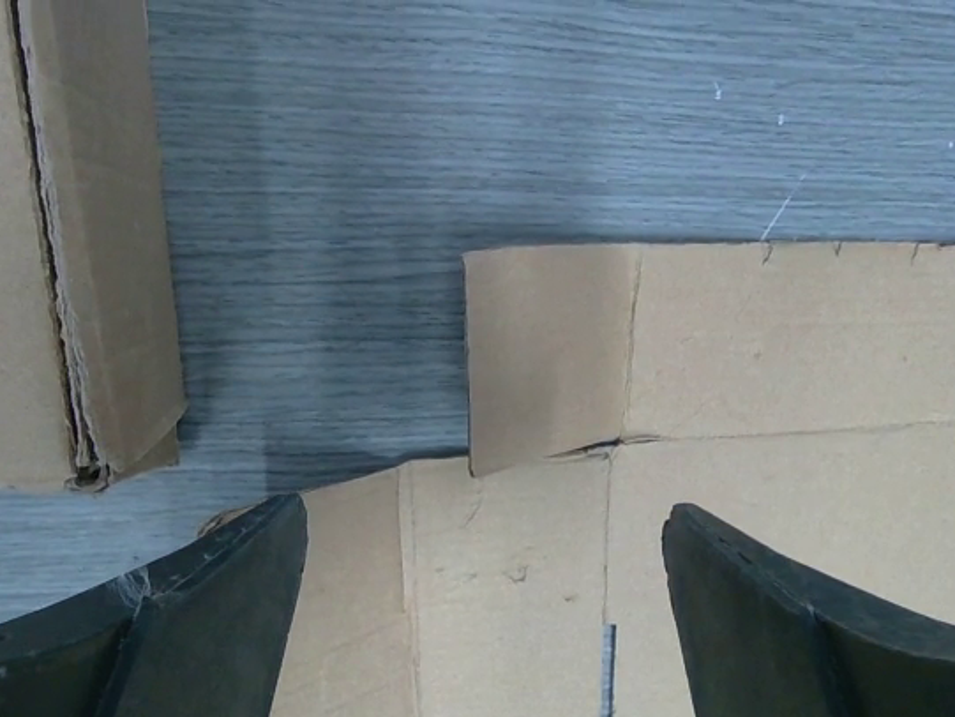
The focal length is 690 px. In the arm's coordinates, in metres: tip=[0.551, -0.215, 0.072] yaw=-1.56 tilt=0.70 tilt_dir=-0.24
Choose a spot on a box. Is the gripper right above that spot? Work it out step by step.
Box: pixel (50, 325)
Spot straight below the gripper: (442, 447)
Error right in the picture ≈ -0.077 m
Error up in the picture ≈ 0.039 m
Picture right, in the arm's axes = (cos(yaw), sin(yaw)) = (cos(-1.56), sin(-1.56)) = (0.011, -1.000)
Picture up, in the arm's axes = (-sin(yaw), cos(yaw)) = (1.000, 0.011)
Move = error right × picture right + error up × picture up = -0.077 × (0.011, -1.000) + 0.039 × (1.000, 0.011) = (0.038, 0.077) m
Target = tip + move = (0.551, -0.215) + (0.038, 0.077) = (0.589, -0.138) m
Length of the move = √(0.038² + 0.077²) = 0.086 m
Lined up (within 0.02 m)? 0.086 ≥ 0.02, so no
